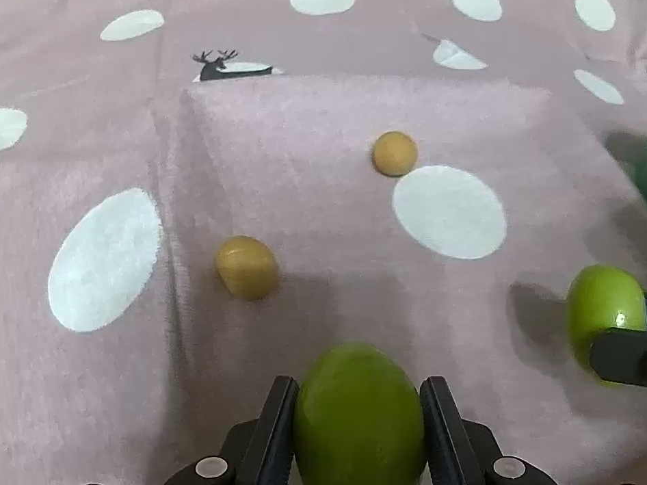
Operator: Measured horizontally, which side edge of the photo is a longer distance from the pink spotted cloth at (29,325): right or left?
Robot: right
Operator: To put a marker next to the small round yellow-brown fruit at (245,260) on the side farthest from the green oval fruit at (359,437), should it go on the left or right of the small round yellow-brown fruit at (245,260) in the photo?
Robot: left
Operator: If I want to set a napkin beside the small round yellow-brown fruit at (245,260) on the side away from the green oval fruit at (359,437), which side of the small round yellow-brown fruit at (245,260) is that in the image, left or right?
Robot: left
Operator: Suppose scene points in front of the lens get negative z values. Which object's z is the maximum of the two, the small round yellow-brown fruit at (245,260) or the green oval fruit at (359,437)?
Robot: the green oval fruit
